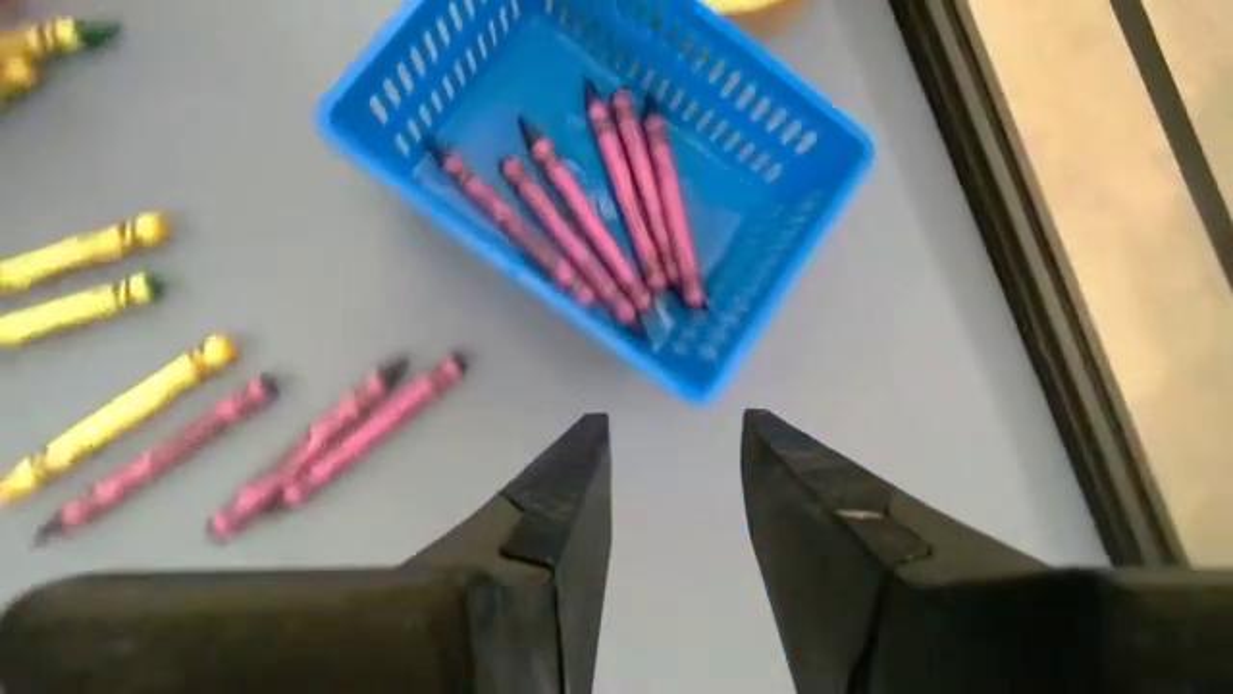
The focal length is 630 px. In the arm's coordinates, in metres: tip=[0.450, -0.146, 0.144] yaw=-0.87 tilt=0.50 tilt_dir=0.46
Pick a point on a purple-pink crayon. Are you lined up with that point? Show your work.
Purple-pink crayon: at (434, 384)
Where the gripper would land: (593, 433)
Offset right in the image ~ -0.061 m
Offset up in the image ~ 0.019 m
Image right, in the arm's axes = (cos(yaw), sin(yaw)) = (cos(-0.87), sin(-0.87)) = (0.645, -0.764)
Image up, in the arm's axes = (-sin(yaw), cos(yaw)) = (0.764, 0.645)
Move = offset right * image right + offset up * image up = -0.061 * (0.645, -0.764) + 0.019 * (0.764, 0.645) = (-0.025, 0.059) m
Goal = tip + move = (0.450, -0.146) + (-0.025, 0.059) = (0.425, -0.087) m
Length of the move = sqrt((-0.025)**2 + 0.059**2) = 0.064 m
Lined up (within 0.02 m)? 0.064 >= 0.02, so no
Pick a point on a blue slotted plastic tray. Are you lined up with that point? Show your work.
Blue slotted plastic tray: at (472, 64)
Where the gripper would land: (593, 433)
Offset right in the image ~ -0.049 m
Offset up in the image ~ 0.140 m
Image right, in the arm's axes = (cos(yaw), sin(yaw)) = (cos(-0.87), sin(-0.87)) = (0.645, -0.764)
Image up, in the arm's axes = (-sin(yaw), cos(yaw)) = (0.764, 0.645)
Move = offset right * image right + offset up * image up = -0.049 * (0.645, -0.764) + 0.140 * (0.764, 0.645) = (0.075, 0.128) m
Goal = tip + move = (0.450, -0.146) + (0.075, 0.128) = (0.525, -0.018) m
Length of the move = sqrt(0.075**2 + 0.128**2) = 0.148 m
Lined up (within 0.02 m)? 0.148 >= 0.02, so no
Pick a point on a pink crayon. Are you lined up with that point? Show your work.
Pink crayon: at (108, 492)
Where the gripper would land: (593, 433)
Offset right in the image ~ -0.172 m
Offset up in the image ~ -0.021 m
Image right, in the arm's axes = (cos(yaw), sin(yaw)) = (cos(-0.87), sin(-0.87)) = (0.645, -0.764)
Image up, in the arm's axes = (-sin(yaw), cos(yaw)) = (0.764, 0.645)
Move = offset right * image right + offset up * image up = -0.172 * (0.645, -0.764) + (-0.021) * (0.764, 0.645) = (-0.127, 0.118) m
Goal = tip + move = (0.450, -0.146) + (-0.127, 0.118) = (0.323, -0.028) m
Length of the move = sqrt((-0.127)**2 + 0.118**2) = 0.173 m
Lined up (within 0.02 m)? 0.173 >= 0.02, so no
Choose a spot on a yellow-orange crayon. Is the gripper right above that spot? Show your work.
Yellow-orange crayon: at (101, 301)
Where the gripper would land: (593, 433)
Offset right in the image ~ -0.177 m
Offset up in the image ~ 0.046 m
Image right, in the arm's axes = (cos(yaw), sin(yaw)) = (cos(-0.87), sin(-0.87)) = (0.645, -0.764)
Image up, in the arm's axes = (-sin(yaw), cos(yaw)) = (0.764, 0.645)
Move = offset right * image right + offset up * image up = -0.177 * (0.645, -0.764) + 0.046 * (0.764, 0.645) = (-0.079, 0.165) m
Goal = tip + move = (0.450, -0.146) + (-0.079, 0.165) = (0.371, 0.019) m
Length of the move = sqrt((-0.079)**2 + 0.165**2) = 0.183 m
Lined up (within 0.02 m)? 0.183 >= 0.02, so no
